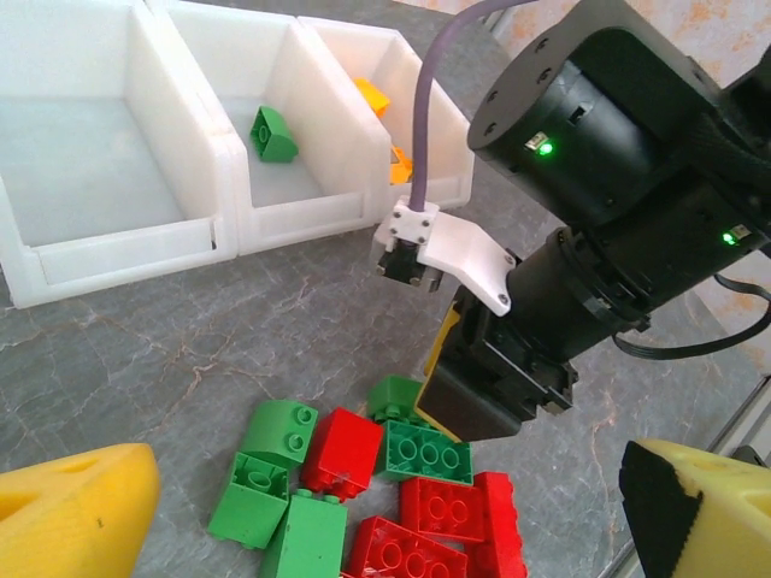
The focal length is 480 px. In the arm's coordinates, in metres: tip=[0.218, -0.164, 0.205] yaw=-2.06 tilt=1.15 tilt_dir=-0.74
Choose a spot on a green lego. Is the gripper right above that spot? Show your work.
Green lego: pixel (249, 511)
Going straight down, the gripper lands at: (197, 565)
Gap right in the picture ≈ 0.016 m
Gap up in the picture ≈ 0.022 m
Picture right, in the arm's axes = (cos(yaw), sin(yaw)) = (cos(-2.06), sin(-2.06)) = (-0.470, -0.883)
Picture up, in the arm's axes = (-sin(yaw), cos(yaw)) = (0.883, -0.470)
Move = gap right × picture right + gap up × picture up = 0.016 × (-0.470, -0.883) + 0.022 × (0.883, -0.470) = (0.012, -0.024) m
Target = tip + move = (0.218, -0.164) + (0.012, -0.024) = (0.230, -0.188) m
Distance to move = √(0.012² + (-0.024)²) = 0.027 m
Lined up (within 0.02 m)? 0.027 ≥ 0.02, so no
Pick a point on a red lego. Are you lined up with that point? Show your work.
Red lego: pixel (339, 469)
Going straight down, the gripper lands at: (197, 565)
Gap right in the picture ≈ 0.060 m
Gap up in the picture ≈ 0.048 m
Picture right, in the arm's axes = (cos(yaw), sin(yaw)) = (cos(-2.06), sin(-2.06)) = (-0.470, -0.883)
Picture up, in the arm's axes = (-sin(yaw), cos(yaw)) = (0.883, -0.470)
Move = gap right × picture right + gap up × picture up = 0.060 × (-0.470, -0.883) + 0.048 × (0.883, -0.470) = (0.014, -0.076) m
Target = tip + move = (0.218, -0.164) + (0.014, -0.076) = (0.232, -0.240) m
Distance to move = √(0.014² + (-0.076)²) = 0.077 m
Lined up (within 0.02 m)? 0.077 ≥ 0.02, so no
